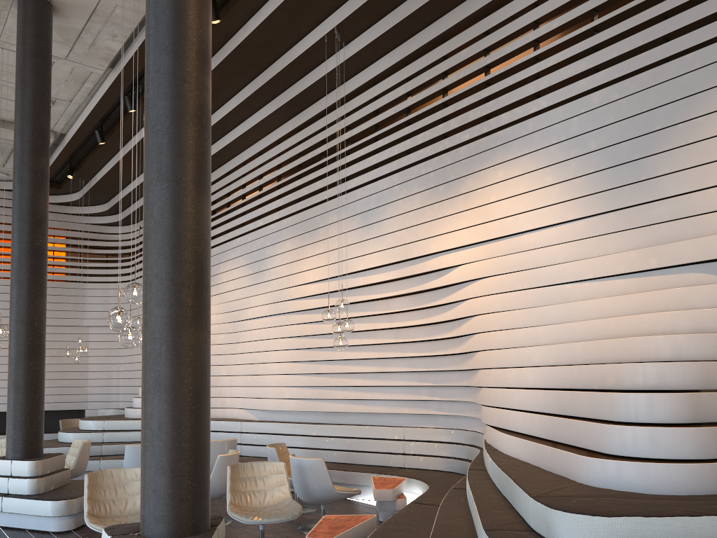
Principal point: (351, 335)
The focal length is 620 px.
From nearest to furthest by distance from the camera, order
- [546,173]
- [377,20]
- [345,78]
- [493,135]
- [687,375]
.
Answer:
[687,375], [546,173], [493,135], [377,20], [345,78]

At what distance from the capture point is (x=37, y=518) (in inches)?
252

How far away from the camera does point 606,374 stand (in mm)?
4138

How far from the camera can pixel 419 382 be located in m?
7.69

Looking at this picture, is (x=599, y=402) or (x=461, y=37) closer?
(x=599, y=402)

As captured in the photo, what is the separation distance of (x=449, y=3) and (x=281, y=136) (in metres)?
3.67

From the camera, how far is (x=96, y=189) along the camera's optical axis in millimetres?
13578

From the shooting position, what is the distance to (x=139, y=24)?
314 inches

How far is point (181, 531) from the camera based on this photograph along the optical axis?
3.27 m

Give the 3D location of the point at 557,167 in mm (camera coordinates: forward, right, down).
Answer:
(5462, 1826, -1492)

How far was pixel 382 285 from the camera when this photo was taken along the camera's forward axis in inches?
297

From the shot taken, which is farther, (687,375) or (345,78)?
(345,78)

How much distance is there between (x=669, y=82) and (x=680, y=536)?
3563mm

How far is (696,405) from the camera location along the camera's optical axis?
11.4ft

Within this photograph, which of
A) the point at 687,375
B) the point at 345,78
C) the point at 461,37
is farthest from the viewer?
the point at 345,78

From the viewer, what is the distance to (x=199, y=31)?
3.53 m

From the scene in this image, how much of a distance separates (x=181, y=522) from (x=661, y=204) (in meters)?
4.10

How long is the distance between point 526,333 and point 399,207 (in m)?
2.40

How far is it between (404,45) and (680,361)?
4860mm

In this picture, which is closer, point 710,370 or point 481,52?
point 710,370

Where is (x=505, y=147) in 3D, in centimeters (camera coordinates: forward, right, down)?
(593, 148, -181)

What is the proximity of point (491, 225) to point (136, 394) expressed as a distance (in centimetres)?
1116

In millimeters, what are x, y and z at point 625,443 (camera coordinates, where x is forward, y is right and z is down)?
(3463, 1539, 605)
